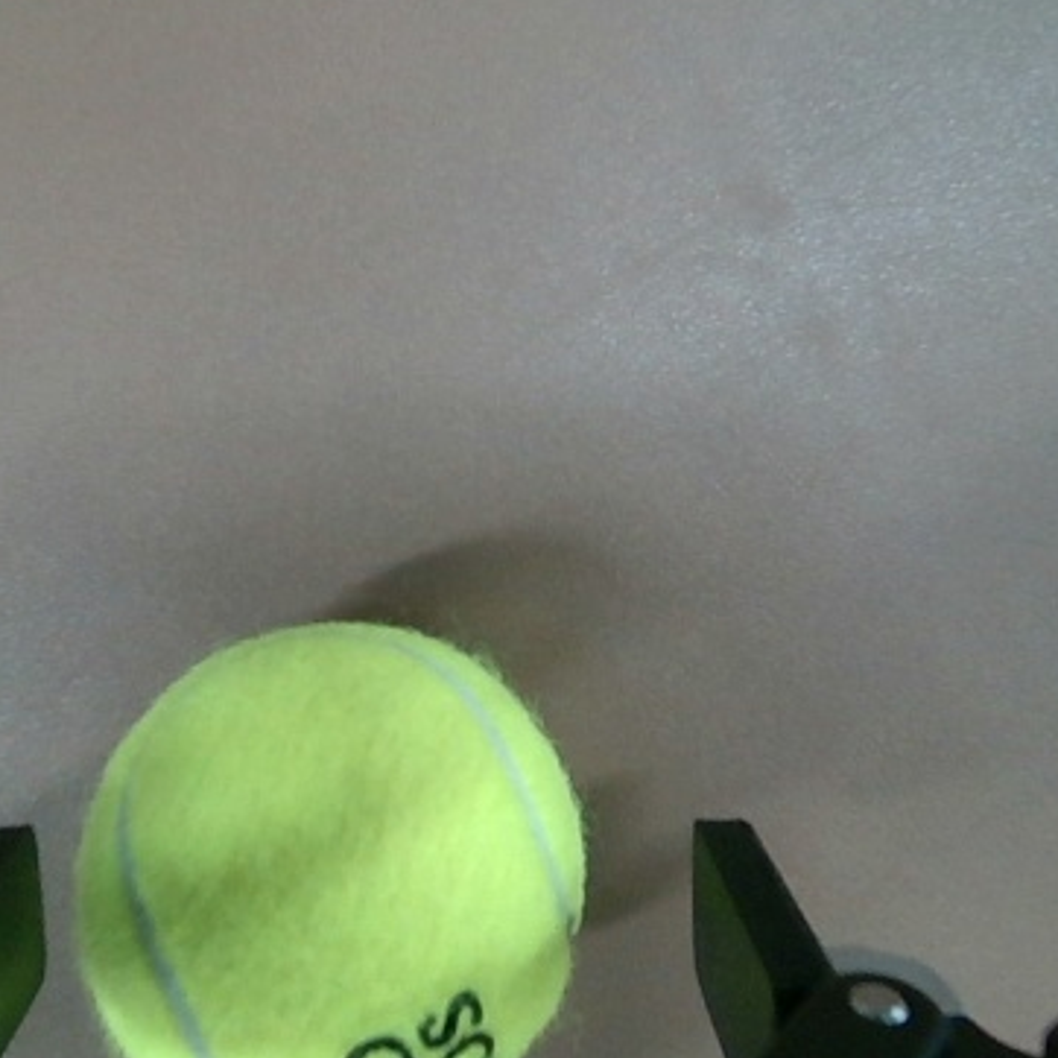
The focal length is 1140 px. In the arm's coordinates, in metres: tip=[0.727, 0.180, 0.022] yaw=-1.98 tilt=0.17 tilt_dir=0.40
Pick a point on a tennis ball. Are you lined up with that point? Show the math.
Tennis ball: pixel (334, 846)
Going straight down, the gripper lands at: (367, 846)
Error right in the picture ≈ 0.003 m
Error up in the picture ≈ 0.013 m
Picture right, in the arm's axes = (cos(yaw), sin(yaw)) = (cos(-1.98), sin(-1.98)) = (-0.398, -0.917)
Picture up, in the arm's axes = (-sin(yaw), cos(yaw)) = (0.917, -0.398)
Move = error right × picture right + error up × picture up = 0.003 × (-0.398, -0.917) + 0.013 × (0.917, -0.398) = (0.011, -0.008) m
New position = tip + move = (0.727, 0.180) + (0.011, -0.008) = (0.738, 0.172) m
Length of the move = √(0.011² + (-0.008)²) = 0.014 m
Lined up (within 0.02 m)? 0.014 < 0.02, so yes
